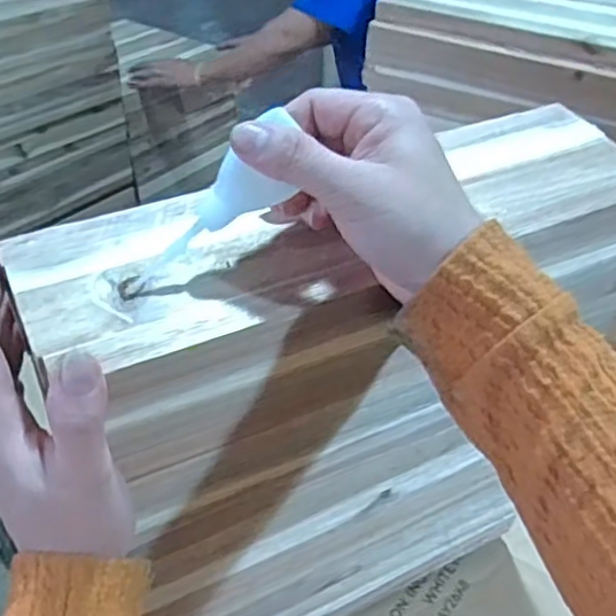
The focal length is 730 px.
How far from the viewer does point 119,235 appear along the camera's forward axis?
35.4 cm

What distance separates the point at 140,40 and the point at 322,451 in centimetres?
159.6

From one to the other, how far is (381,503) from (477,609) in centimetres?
20.9

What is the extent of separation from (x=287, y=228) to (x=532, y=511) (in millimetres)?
172

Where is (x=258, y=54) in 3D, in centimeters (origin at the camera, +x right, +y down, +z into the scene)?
(-9.9, -50.7, 146.2)

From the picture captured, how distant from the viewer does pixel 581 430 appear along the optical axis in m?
0.276

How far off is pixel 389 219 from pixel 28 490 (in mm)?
184

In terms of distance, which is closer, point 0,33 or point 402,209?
point 402,209

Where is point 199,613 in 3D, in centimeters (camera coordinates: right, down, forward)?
(-7.2, 20.1, 48.8)

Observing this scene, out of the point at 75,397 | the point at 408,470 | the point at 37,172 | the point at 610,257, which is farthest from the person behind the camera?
the point at 37,172

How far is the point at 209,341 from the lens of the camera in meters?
0.317

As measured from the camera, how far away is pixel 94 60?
1.443 meters

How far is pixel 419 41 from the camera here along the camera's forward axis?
0.700 m

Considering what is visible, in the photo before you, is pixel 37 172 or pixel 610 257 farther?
pixel 37 172

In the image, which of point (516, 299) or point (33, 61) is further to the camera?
point (33, 61)

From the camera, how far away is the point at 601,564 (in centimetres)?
27.1

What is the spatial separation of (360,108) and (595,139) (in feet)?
0.647

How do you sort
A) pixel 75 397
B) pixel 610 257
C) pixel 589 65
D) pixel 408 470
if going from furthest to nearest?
pixel 589 65 → pixel 408 470 → pixel 610 257 → pixel 75 397

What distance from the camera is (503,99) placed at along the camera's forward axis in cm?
70.2

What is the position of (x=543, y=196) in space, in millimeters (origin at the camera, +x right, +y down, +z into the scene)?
(127, -60, 395)

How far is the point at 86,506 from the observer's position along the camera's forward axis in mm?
300

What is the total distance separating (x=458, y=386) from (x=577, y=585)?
0.290 feet

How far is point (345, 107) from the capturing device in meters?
0.315
